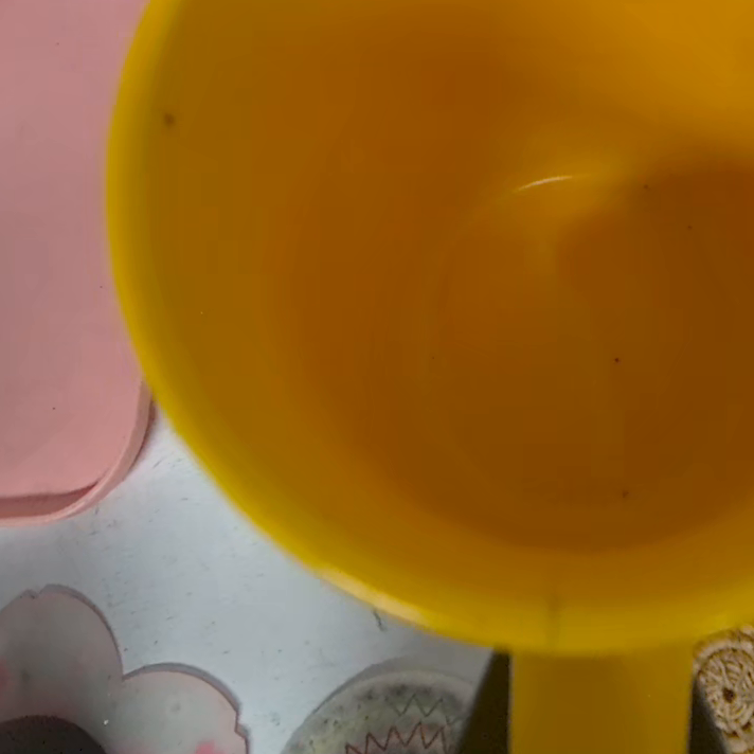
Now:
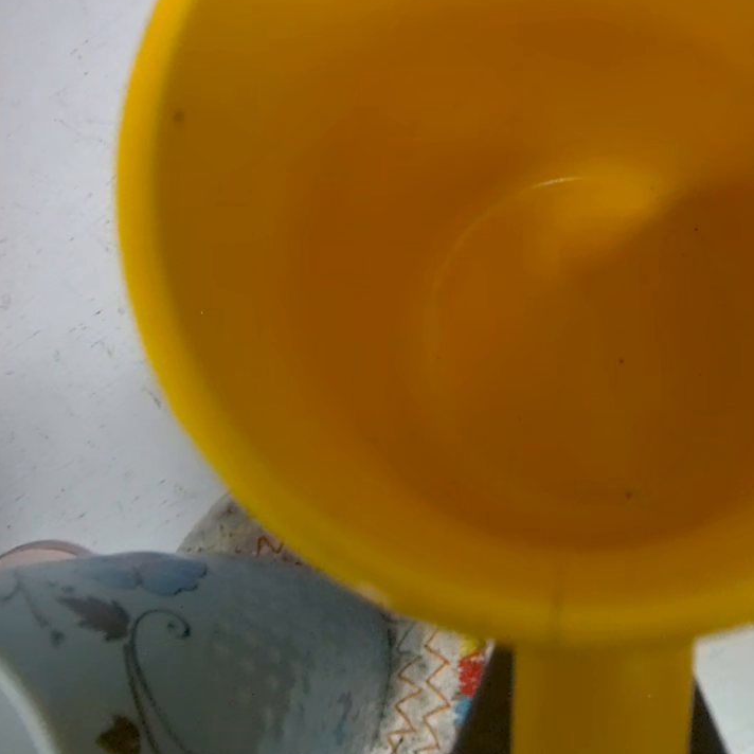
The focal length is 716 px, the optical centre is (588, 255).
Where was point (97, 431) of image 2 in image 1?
[255, 578]
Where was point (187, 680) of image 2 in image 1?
out of view
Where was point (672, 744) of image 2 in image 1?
on the gripper
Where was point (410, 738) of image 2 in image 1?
out of view
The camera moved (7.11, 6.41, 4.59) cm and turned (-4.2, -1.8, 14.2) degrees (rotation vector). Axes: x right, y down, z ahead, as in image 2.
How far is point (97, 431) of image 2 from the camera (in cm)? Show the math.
Same point in image 1: (255, 578)
Lens distortion: small, but non-square pixels can throw off triangulation
Estimated depth ≈ 22.7 cm
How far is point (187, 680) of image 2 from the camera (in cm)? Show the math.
Same point in image 1: out of view, so can't triangulate
Estimated depth ≈ 11.0 cm
